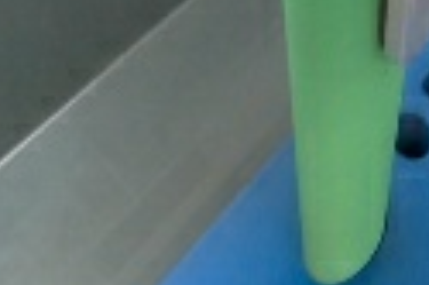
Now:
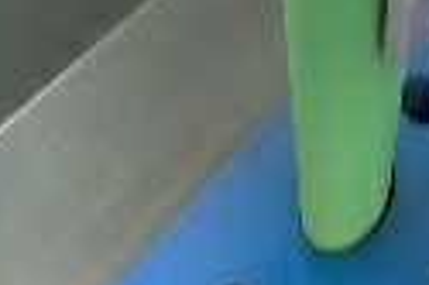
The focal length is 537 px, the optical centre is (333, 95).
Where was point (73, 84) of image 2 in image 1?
[84, 108]
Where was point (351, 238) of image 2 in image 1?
[350, 267]
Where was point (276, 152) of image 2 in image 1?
[282, 182]
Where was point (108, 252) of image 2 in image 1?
[121, 269]
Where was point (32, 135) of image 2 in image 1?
[46, 157]
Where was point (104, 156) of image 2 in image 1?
[116, 178]
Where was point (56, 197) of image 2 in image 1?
[71, 216]
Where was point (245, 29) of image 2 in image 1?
[245, 58]
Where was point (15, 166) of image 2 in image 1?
[31, 186]
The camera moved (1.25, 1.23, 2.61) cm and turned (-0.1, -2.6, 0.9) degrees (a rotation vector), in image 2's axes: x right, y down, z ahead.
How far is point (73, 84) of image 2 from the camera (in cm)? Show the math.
Match in image 1: (84, 108)
Lens distortion: small
Corrected for the turn = (84, 108) rotated by (0.1, 2.6, -0.9) degrees = (113, 110)
Parallax in x = 113 − 73 = 40 px
Pixels from centre = 113 − 333 = -220 px
Depth = (focal length × move right − pixels from centre × move ahead) ÷ parallax = (537 × 1.25 − (-220) × 2.61) ÷ 40 = (671.25 − (-574.2)) ÷ 40 = 1245.45 ÷ 40 = 31.1 cm
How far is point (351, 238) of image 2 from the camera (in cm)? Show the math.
Match in image 1: (350, 267)
Lens distortion: small, but non-square pixels can throw off triangulation
Depth by eye ≈ 20.1 cm
